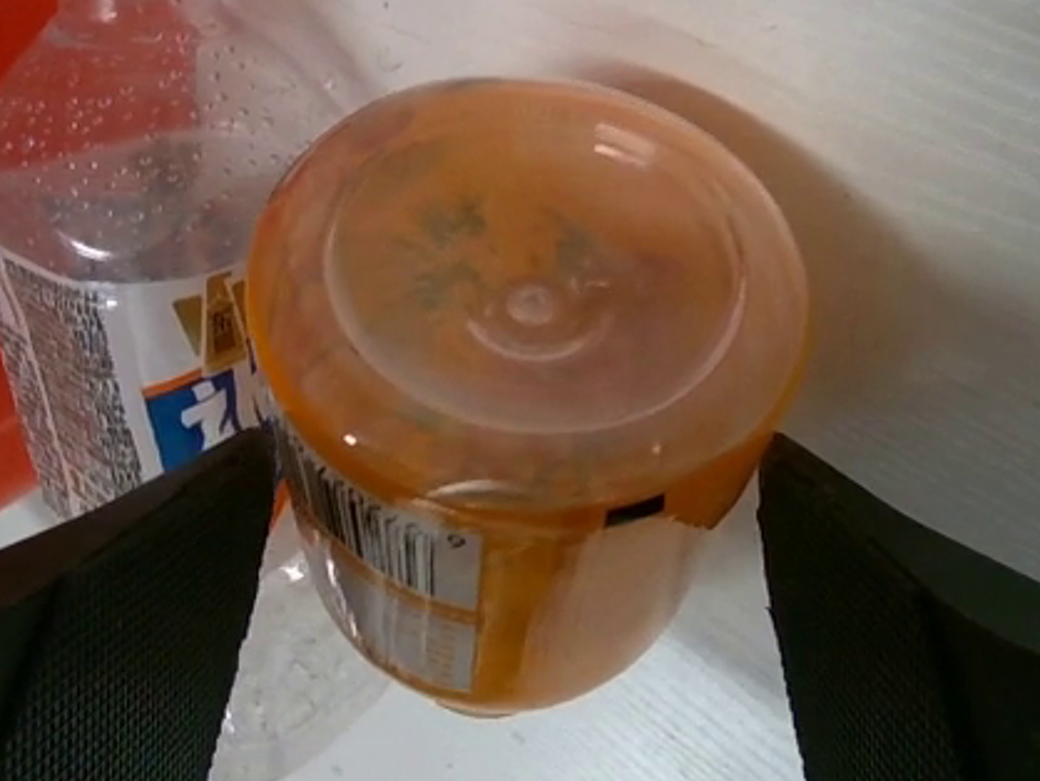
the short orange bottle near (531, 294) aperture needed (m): 0.070
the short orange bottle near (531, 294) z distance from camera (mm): 124
